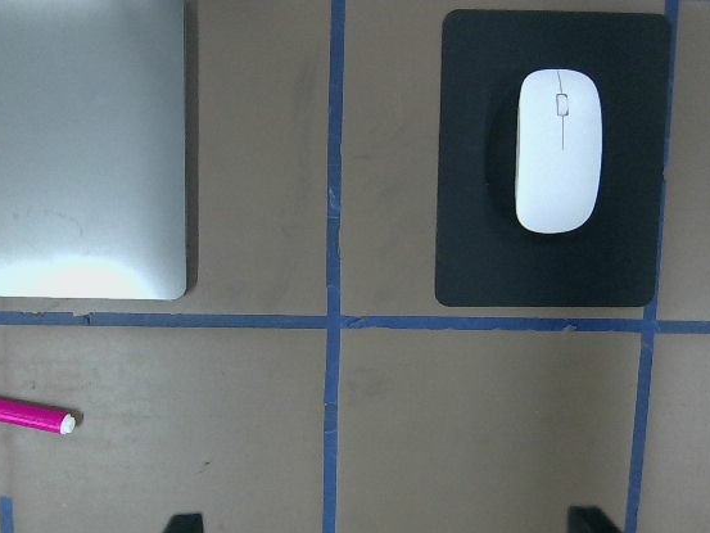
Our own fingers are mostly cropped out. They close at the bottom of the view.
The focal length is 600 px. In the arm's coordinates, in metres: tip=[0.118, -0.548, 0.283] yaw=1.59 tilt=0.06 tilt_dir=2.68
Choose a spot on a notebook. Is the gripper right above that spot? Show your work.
Notebook: at (53, 147)
Where the gripper would land: (345, 362)
Error right in the image ≈ -0.199 m
Error up in the image ≈ 0.159 m
Image right, in the arm's axes = (cos(yaw), sin(yaw)) = (cos(1.59), sin(1.59)) = (-0.019, 1.000)
Image up, in the arm's axes = (-sin(yaw), cos(yaw)) = (-1.000, -0.019)
Move = error right * image right + error up * image up = -0.199 * (-0.019, 1.000) + 0.159 * (-1.000, -0.019) = (-0.155, -0.202) m
Goal = tip + move = (0.118, -0.548) + (-0.155, -0.202) = (-0.037, -0.750) m
Length of the move = sqrt((-0.155)^2 + (-0.202)^2) = 0.255 m
Lined up (within 0.02 m)? 0.255 >= 0.02, so no
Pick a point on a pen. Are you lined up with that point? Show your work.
Pen: at (1, 411)
Where the gripper would land: (345, 362)
Error right in the image ≈ -0.252 m
Error up in the image ≈ -0.028 m
Image right, in the arm's axes = (cos(yaw), sin(yaw)) = (cos(1.59), sin(1.59)) = (-0.019, 1.000)
Image up, in the arm's axes = (-sin(yaw), cos(yaw)) = (-1.000, -0.019)
Move = error right * image right + error up * image up = -0.252 * (-0.019, 1.000) + (-0.028) * (-1.000, -0.019) = (0.033, -0.251) m
Goal = tip + move = (0.118, -0.548) + (0.033, -0.251) = (0.151, -0.799) m
Length of the move = sqrt(0.033^2 + (-0.251)^2) = 0.253 m
Lined up (within 0.02 m)? 0.253 >= 0.02, so no
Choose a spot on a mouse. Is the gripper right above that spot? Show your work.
Mouse: at (559, 149)
Where the gripper would land: (345, 362)
Error right in the image ≈ 0.147 m
Error up in the image ≈ 0.147 m
Image right, in the arm's axes = (cos(yaw), sin(yaw)) = (cos(1.59), sin(1.59)) = (-0.019, 1.000)
Image up, in the arm's axes = (-sin(yaw), cos(yaw)) = (-1.000, -0.019)
Move = error right * image right + error up * image up = 0.147 * (-0.019, 1.000) + 0.147 * (-1.000, -0.019) = (-0.150, 0.144) m
Goal = tip + move = (0.118, -0.548) + (-0.150, 0.144) = (-0.032, -0.404) m
Length of the move = sqrt((-0.150)^2 + 0.144^2) = 0.208 m
Lined up (within 0.02 m)? 0.208 >= 0.02, so no
